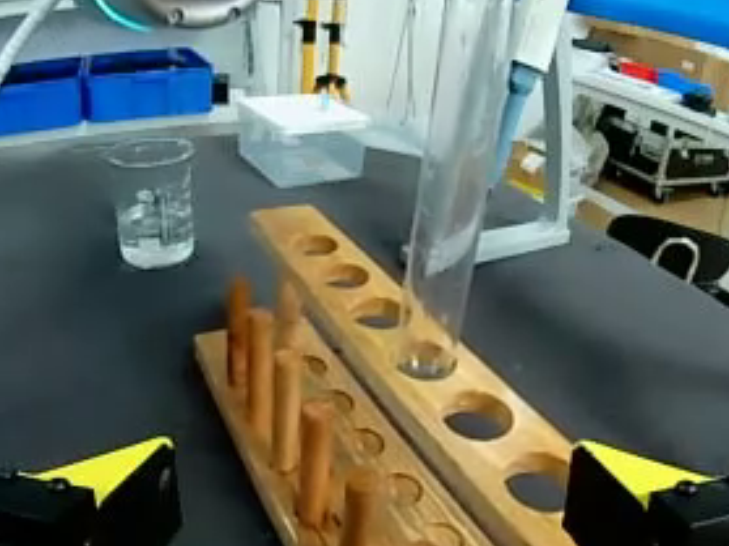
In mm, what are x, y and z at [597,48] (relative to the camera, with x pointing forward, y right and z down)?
(2101, 1008, -971)

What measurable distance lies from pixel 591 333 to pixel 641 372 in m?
0.05

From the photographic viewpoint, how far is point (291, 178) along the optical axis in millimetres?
543

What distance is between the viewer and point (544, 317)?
36.5 cm

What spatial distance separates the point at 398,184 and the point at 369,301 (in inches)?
14.69

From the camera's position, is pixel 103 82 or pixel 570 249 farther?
pixel 103 82

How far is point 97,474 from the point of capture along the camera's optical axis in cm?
8.7

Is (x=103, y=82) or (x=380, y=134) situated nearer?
(x=380, y=134)

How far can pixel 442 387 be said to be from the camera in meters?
0.17

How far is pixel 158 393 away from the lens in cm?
27.4

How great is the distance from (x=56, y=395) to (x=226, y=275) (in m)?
0.16

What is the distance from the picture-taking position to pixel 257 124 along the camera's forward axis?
0.55 m

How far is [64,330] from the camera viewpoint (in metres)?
0.31

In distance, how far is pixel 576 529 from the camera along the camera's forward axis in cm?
9.6

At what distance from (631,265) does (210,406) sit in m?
0.37

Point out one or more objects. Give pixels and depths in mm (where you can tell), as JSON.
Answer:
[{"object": "tube", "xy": [461, 92], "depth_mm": 135}, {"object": "beaker", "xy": [150, 199]}]

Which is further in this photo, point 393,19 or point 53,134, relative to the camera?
point 393,19

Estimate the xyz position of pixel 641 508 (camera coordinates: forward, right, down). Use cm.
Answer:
(7.0, 4.2, 3.6)
